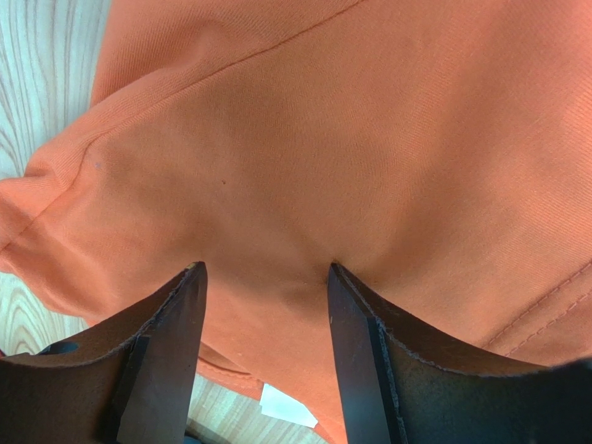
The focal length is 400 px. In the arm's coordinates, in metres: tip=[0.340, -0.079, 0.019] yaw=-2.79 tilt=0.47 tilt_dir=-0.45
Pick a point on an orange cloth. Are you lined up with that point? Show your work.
Orange cloth: pixel (410, 139)
Where the gripper would land: (268, 275)
Gap right in the picture: about 0.041 m
Gap up in the picture: about 0.057 m
Picture right, in the arm's axes = (cos(yaw), sin(yaw)) = (cos(-2.79), sin(-2.79)) = (-0.939, -0.344)
Picture up, in the arm's axes = (-sin(yaw), cos(yaw)) = (0.344, -0.939)
Move = gap right * picture right + gap up * picture up = 0.041 * (-0.939, -0.344) + 0.057 * (0.344, -0.939) = (-0.019, -0.068) m
Goal = tip + move = (0.340, -0.079) + (-0.019, -0.068) = (0.321, -0.147) m
Distance to move = sqrt((-0.019)^2 + (-0.068)^2) = 0.071 m
Lined up (within 0.02 m)? 0.071 >= 0.02, so no
